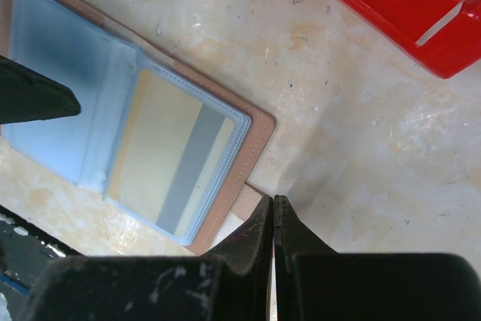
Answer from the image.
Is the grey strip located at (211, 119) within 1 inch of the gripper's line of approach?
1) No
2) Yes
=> 1) No
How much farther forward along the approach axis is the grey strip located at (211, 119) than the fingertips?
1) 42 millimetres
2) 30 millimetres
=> 2) 30 millimetres
